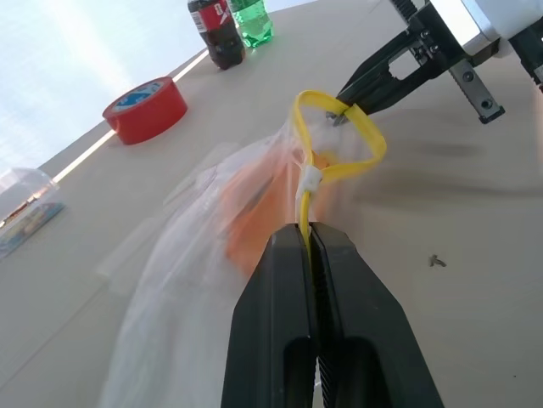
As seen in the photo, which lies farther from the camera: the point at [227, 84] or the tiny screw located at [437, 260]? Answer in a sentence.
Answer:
In this photo, of the point at [227, 84] and the tiny screw located at [437, 260], the more distant one is the point at [227, 84].
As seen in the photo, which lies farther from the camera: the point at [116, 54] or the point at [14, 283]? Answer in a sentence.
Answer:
In this photo, of the point at [116, 54] and the point at [14, 283], the more distant one is the point at [116, 54].
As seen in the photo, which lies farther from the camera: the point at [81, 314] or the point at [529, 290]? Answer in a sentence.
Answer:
In this photo, of the point at [81, 314] and the point at [529, 290], the more distant one is the point at [81, 314].
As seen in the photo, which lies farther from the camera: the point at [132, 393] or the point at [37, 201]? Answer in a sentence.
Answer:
In this photo, of the point at [132, 393] and the point at [37, 201], the more distant one is the point at [37, 201].
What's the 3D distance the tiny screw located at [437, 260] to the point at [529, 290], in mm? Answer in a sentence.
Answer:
Going straight from the tiny screw located at [437, 260] to the point at [529, 290] covers 38 millimetres.
